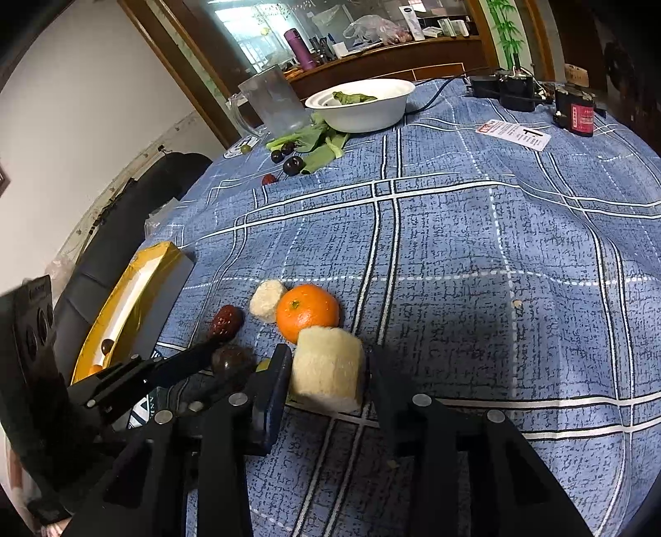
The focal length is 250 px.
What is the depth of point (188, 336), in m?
0.203
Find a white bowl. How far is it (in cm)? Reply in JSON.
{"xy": [377, 114], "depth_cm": 24.6}
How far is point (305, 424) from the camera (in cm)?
11.9
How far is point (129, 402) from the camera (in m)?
0.110
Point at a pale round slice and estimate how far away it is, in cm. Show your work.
Location: (265, 300)
Opposite edges: (259, 319), (274, 279)
Size in pixels = √((274 − 259)² + (319 − 279)²) = 43 px
Real size ≈ 2.9 cm
Distance from the camera = focal length × real size ÷ size in pixels = 250 × 2.9 ÷ 43 = 16.9 cm
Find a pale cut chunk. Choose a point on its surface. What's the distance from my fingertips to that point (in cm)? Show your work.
Where the fingertips would meet: at (328, 355), depth ≈ 12.9 cm
Pale cut chunk: at (326, 370), depth ≈ 9.9 cm
Ahead = object depth − fingertip depth = 9.9 − 12.9 = -3.0 cm
Right of the fingertips ≈ -0.1 cm
Down from the fingertips ≈ -0.2 cm
Total distance = √(ahead² + right² + down²) = √((-3.0)² + (-0.1)² + (-0.2)²) = 3.0 cm
